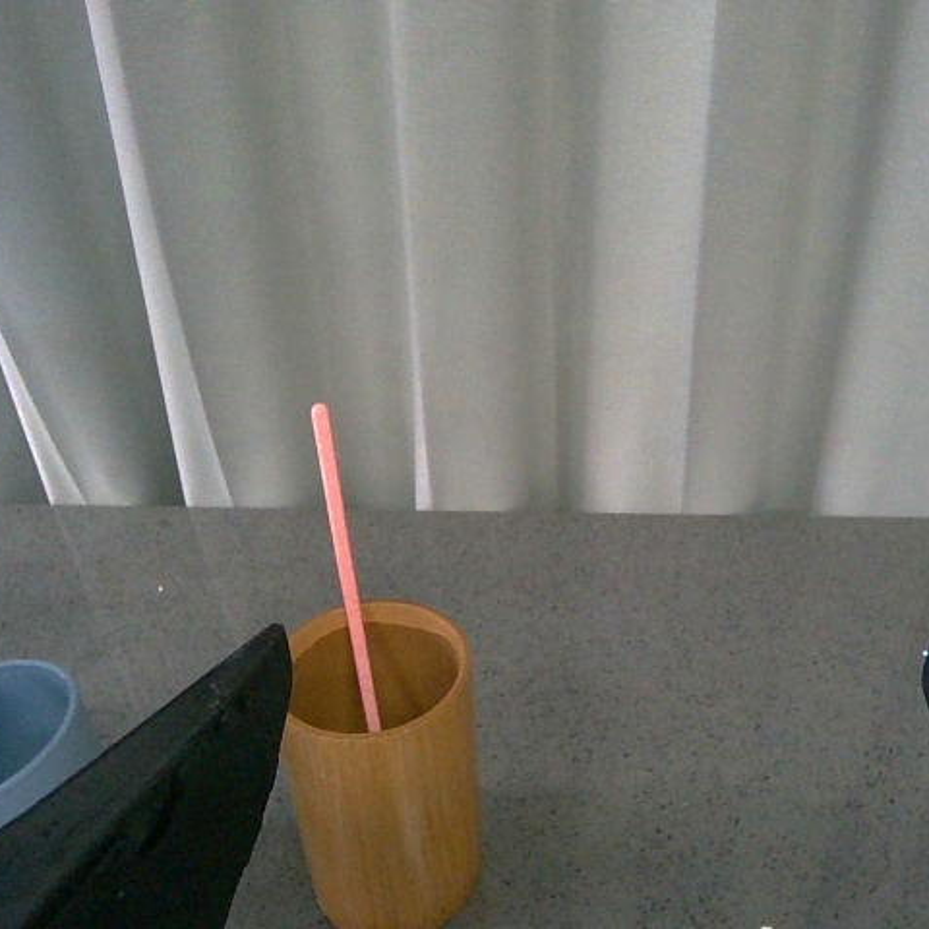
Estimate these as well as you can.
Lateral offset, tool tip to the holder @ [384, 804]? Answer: Roughly 0.063 m left.
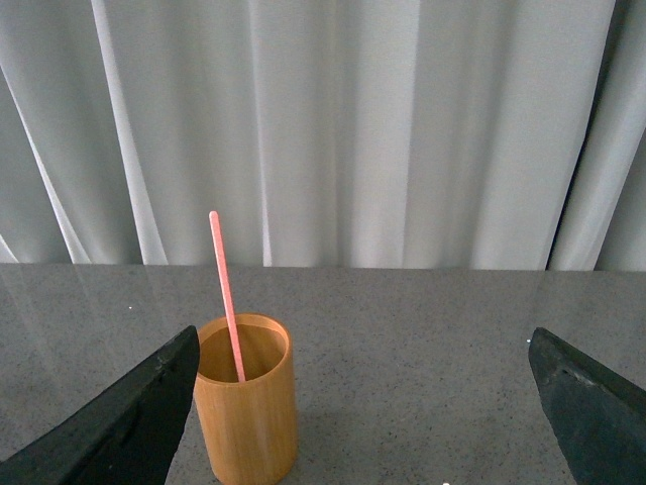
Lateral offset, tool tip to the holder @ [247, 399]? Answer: Roughly 0.062 m left.
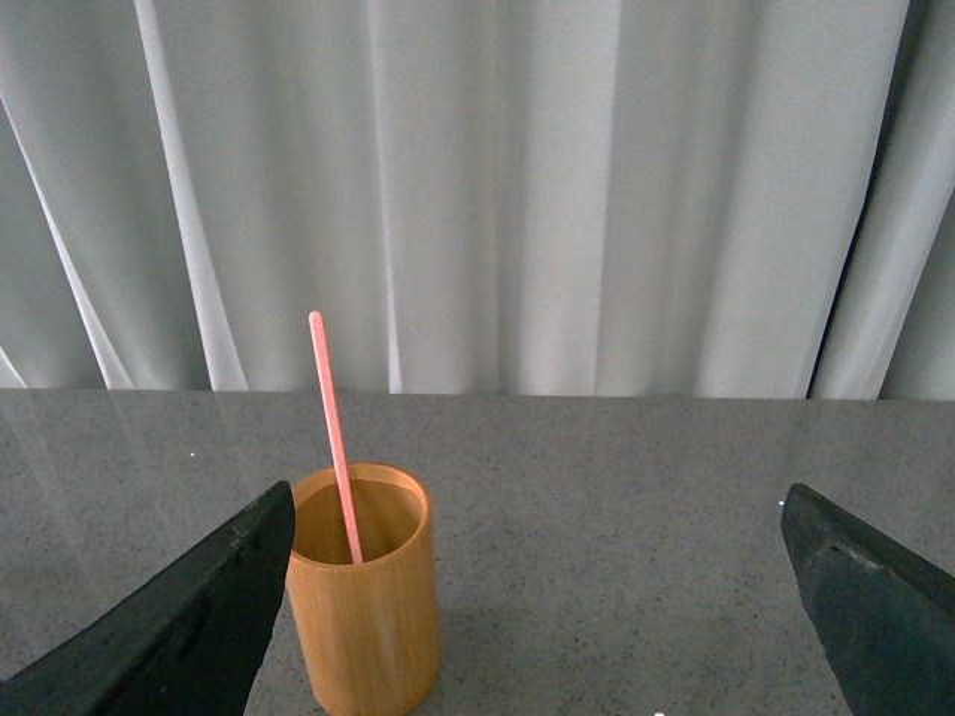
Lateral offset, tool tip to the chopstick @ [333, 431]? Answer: Roughly 0.090 m left.
